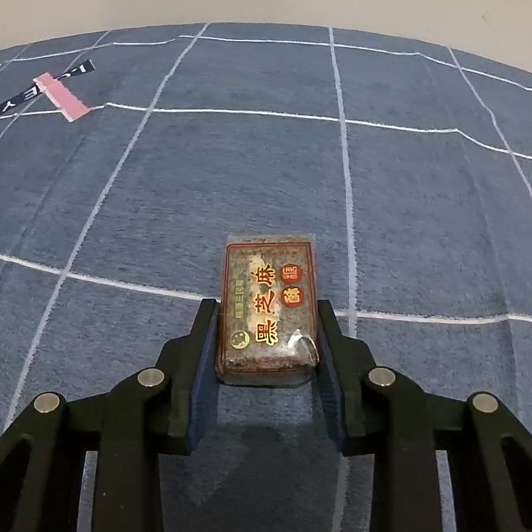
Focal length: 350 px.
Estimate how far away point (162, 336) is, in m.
0.123
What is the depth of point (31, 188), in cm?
17.3
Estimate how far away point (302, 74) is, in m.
0.246
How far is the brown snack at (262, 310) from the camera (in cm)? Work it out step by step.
Actual size ~ 2.9 cm
Opposite edges: (221, 310), (316, 310)
Size in the image = 316 - 221 = 95 px
Depth = focal length * actual size / size in the image = 350 * 2.9 / 95 = 10.7 cm
